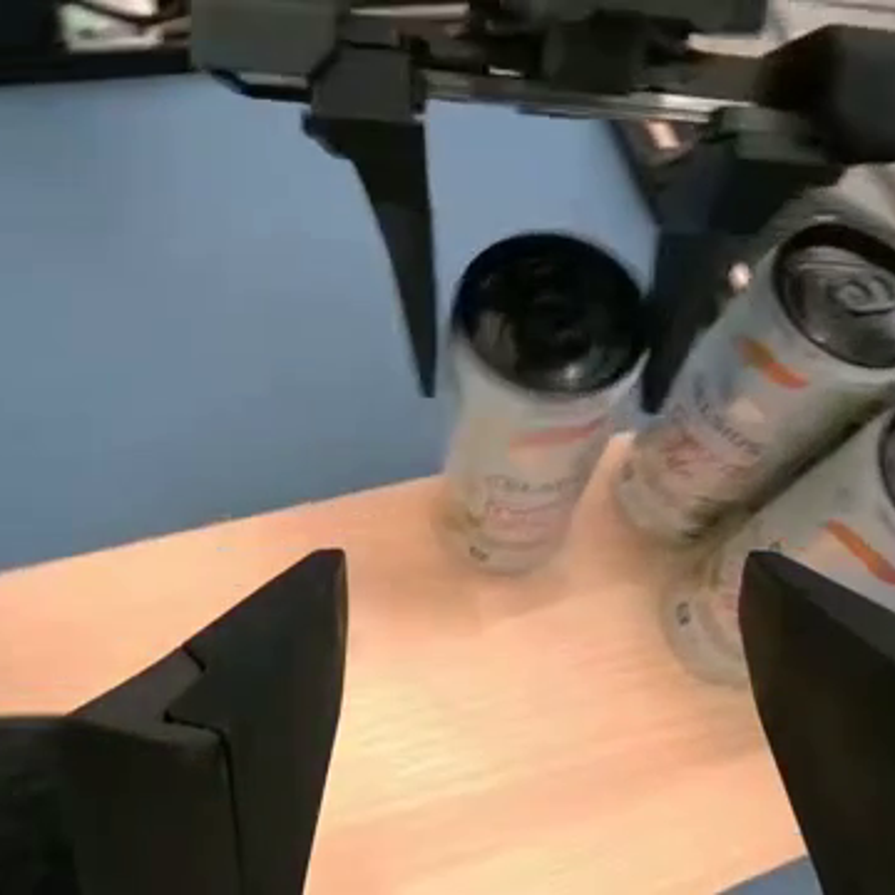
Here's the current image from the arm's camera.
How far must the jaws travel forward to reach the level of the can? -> 11 cm ahead.
